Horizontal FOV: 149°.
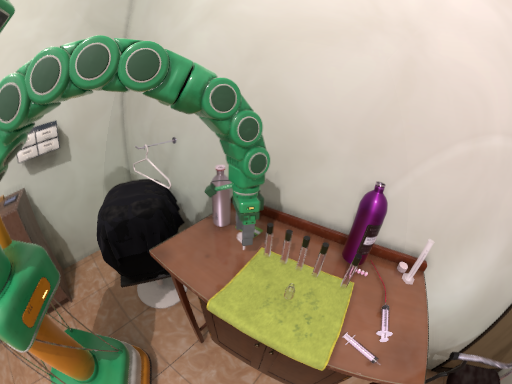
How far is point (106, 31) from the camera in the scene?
2.670 feet

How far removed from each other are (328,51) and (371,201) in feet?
1.46

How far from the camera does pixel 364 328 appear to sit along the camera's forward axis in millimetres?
318

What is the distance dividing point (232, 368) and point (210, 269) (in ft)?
2.47

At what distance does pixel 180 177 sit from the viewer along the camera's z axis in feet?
3.40

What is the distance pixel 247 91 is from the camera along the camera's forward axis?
63.6 cm

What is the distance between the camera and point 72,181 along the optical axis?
3.402ft

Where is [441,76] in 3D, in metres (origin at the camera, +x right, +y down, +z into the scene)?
(0.500, -0.312, 0.282)

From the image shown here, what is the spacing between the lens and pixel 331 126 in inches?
20.75

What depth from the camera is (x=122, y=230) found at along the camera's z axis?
658 millimetres

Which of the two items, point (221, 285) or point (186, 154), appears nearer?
point (221, 285)

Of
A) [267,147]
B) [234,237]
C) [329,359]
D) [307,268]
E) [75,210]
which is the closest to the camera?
[329,359]

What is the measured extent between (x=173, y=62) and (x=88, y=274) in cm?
174.2

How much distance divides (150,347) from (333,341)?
3.454 feet

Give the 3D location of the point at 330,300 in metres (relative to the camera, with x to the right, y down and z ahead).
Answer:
(0.181, 0.264, 0.397)

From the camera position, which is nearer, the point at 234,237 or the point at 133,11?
the point at 234,237

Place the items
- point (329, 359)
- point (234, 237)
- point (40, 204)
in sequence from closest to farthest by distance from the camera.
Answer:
point (329, 359) < point (234, 237) < point (40, 204)

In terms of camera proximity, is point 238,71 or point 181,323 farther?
point 181,323

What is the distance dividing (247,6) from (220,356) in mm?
1624

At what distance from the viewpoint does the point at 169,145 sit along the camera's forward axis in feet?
3.29

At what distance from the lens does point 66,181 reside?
989 mm

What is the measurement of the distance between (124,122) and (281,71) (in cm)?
142.7

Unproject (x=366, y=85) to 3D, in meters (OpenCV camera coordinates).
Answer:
(0.308, -0.297, 0.424)
